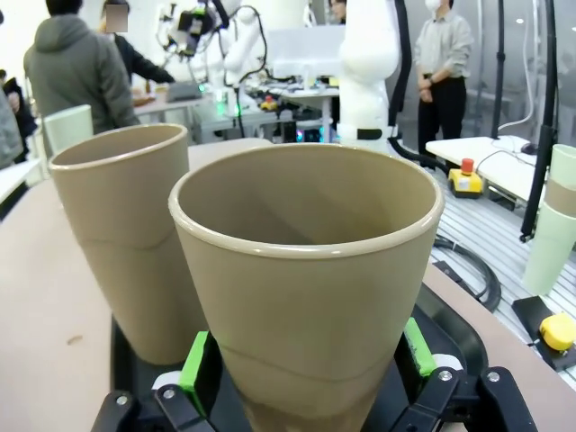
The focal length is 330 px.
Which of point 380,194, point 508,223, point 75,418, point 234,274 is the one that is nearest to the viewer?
point 234,274

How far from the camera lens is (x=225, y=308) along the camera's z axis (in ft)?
0.244

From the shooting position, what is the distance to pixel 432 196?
0.082m

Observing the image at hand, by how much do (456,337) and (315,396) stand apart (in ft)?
0.643

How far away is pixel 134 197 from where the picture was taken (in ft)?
0.477

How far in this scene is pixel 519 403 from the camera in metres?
0.065

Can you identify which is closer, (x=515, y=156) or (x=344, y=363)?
(x=344, y=363)

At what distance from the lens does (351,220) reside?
123 millimetres

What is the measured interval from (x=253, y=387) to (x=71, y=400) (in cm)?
18.0

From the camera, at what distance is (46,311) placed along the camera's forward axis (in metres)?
0.248

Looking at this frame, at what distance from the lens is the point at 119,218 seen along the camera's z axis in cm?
14.8

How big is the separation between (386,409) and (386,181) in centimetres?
15.6

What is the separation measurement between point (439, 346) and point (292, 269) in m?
0.215

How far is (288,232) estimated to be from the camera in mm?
131

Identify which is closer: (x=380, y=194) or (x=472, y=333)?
(x=380, y=194)

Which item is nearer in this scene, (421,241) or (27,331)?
(421,241)

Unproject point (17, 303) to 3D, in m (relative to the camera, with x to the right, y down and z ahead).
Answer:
(-0.272, 0.083, 0.250)

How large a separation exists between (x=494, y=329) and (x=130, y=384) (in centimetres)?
29.2

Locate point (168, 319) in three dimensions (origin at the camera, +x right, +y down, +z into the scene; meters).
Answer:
(-0.071, 0.060, 0.192)

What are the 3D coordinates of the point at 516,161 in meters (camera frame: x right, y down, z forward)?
(0.744, -0.195, 0.841)

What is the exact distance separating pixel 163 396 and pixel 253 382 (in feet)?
0.093

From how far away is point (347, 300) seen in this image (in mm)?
65

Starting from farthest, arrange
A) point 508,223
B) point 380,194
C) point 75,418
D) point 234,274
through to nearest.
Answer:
point 508,223 > point 75,418 > point 380,194 > point 234,274
